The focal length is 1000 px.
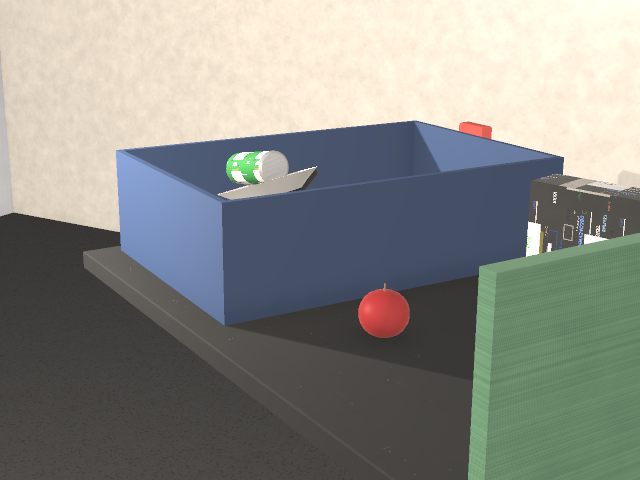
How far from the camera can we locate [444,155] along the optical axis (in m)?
1.83

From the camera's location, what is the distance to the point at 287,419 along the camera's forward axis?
112.0 centimetres

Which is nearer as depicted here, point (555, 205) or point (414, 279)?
point (555, 205)

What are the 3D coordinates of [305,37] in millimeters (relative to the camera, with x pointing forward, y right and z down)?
(4326, -63, -880)

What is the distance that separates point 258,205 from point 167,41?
3.56 metres

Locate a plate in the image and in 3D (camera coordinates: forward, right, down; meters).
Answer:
(271, 186), at (1.502, -0.073, -0.081)

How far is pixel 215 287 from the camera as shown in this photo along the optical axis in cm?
134.4

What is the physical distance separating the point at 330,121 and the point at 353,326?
3094mm

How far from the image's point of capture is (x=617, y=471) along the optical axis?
91.2 centimetres

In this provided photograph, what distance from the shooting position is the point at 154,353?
3.63 metres

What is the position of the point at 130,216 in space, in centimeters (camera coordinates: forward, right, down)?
(160.1, -30.5, -3.8)

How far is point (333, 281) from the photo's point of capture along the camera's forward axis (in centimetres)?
141.1

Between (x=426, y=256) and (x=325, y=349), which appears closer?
(x=325, y=349)

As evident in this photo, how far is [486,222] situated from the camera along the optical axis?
153.3cm

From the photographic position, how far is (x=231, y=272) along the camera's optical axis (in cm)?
132.1

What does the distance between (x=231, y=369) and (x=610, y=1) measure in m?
2.88

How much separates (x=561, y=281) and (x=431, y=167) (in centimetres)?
107.9

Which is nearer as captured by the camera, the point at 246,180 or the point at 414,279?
the point at 414,279
